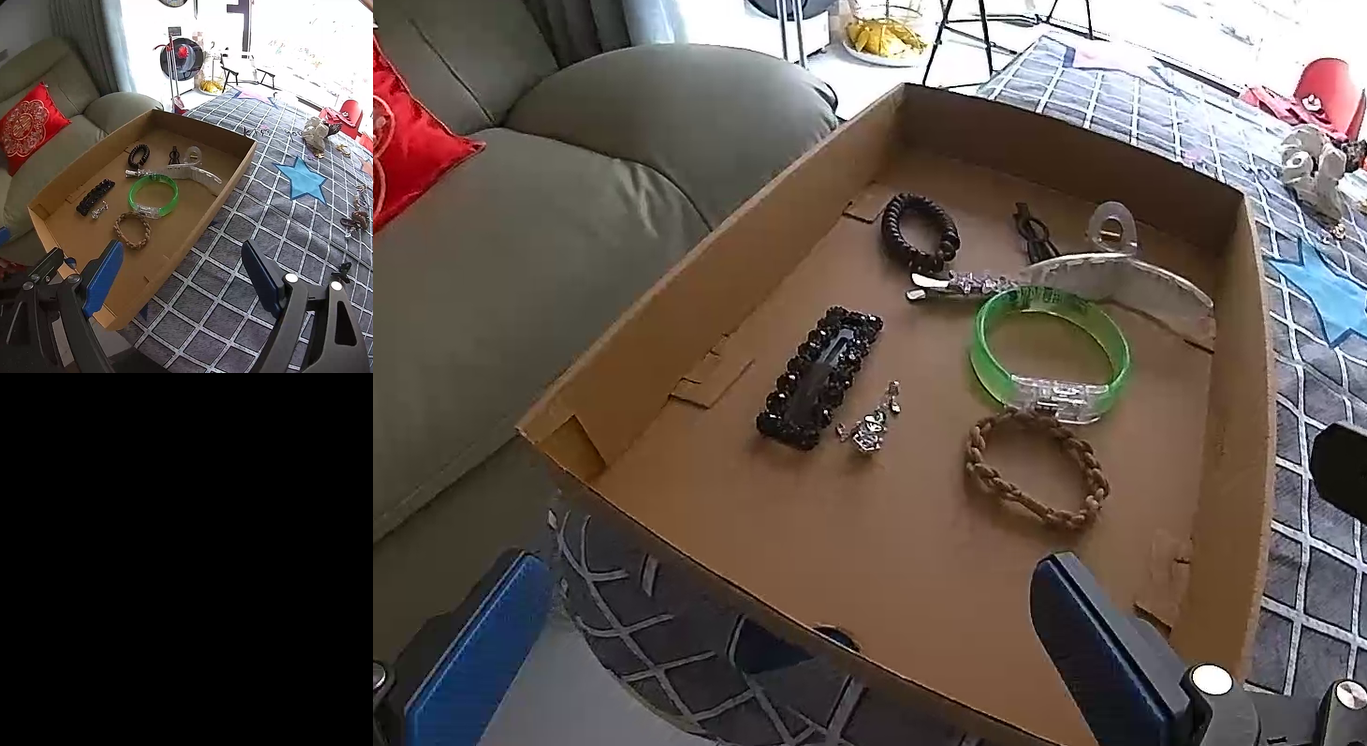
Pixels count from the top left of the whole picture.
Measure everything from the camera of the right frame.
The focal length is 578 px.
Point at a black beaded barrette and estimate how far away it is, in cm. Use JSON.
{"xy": [820, 375], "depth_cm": 24.6}
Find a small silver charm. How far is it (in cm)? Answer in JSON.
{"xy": [871, 426], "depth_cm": 23.0}
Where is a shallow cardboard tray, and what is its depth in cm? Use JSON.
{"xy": [1238, 403], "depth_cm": 19.2}
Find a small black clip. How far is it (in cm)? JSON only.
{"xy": [1031, 230], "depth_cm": 30.8}
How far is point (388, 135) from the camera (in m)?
0.577
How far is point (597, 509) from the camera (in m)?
0.181
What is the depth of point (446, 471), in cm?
45.1
